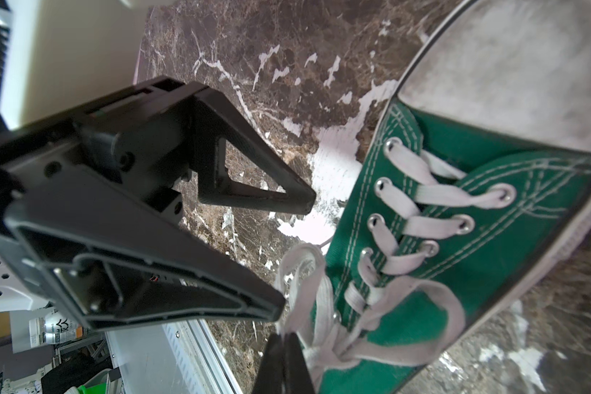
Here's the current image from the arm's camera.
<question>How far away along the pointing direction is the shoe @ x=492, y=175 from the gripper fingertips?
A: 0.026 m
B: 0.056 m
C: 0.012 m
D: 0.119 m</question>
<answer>A</answer>
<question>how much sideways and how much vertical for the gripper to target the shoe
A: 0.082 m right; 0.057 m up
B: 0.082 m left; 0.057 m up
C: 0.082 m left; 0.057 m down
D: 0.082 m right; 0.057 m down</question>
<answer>A</answer>
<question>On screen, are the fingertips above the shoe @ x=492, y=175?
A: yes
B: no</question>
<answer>B</answer>
